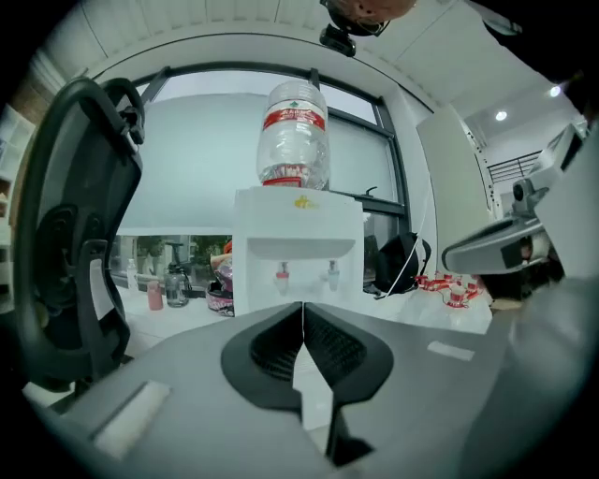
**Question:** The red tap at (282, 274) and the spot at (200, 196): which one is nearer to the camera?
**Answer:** red tap at (282, 274)

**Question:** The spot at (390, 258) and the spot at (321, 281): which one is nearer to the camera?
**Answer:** spot at (321, 281)

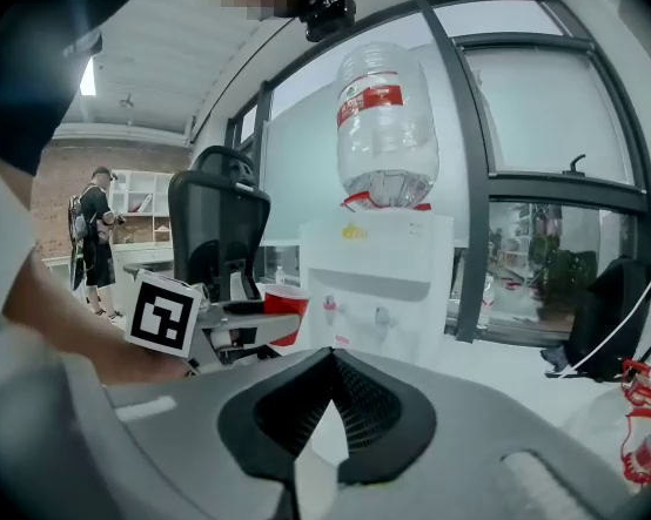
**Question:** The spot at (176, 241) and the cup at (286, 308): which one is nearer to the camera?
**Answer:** cup at (286, 308)

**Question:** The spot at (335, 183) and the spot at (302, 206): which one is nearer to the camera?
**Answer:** spot at (335, 183)

